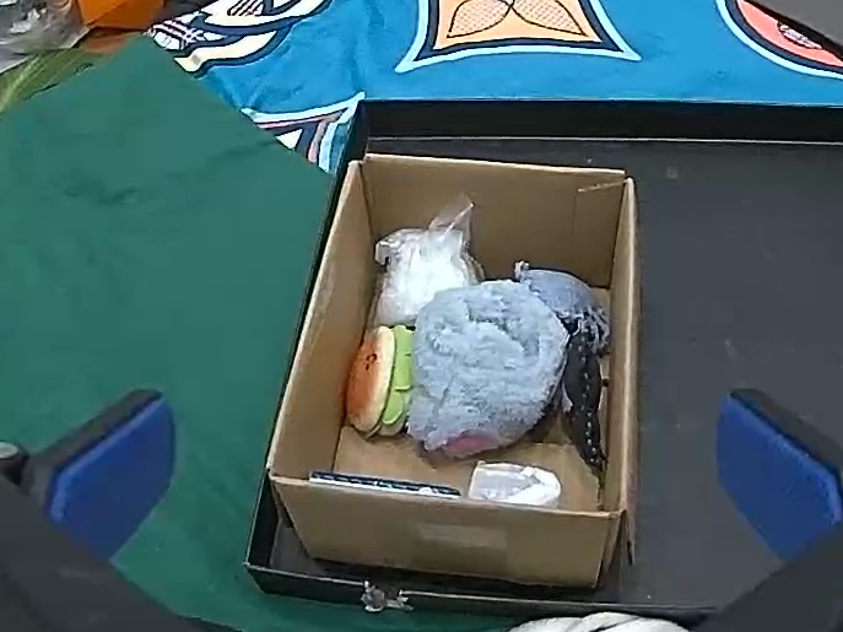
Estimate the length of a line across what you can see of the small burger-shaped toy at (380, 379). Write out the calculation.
Actual span ≈ 5.9 cm
Opposite edges: (373, 437), (387, 326)
Span in the image = √((387 - 373)² + (437 - 326)²) = 112 px
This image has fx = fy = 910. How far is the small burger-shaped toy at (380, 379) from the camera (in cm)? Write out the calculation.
Depth = focal length × actual span / span in the image = 910 × 5.9 / 112 = 47.9 cm
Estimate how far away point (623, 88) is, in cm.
68.4
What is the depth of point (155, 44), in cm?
75.6
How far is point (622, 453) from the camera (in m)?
0.374
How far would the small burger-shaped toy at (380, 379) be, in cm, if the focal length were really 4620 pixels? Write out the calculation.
Depth = focal length × actual span / span in the image = 4620 × 5.9 / 112 = 243.4 cm
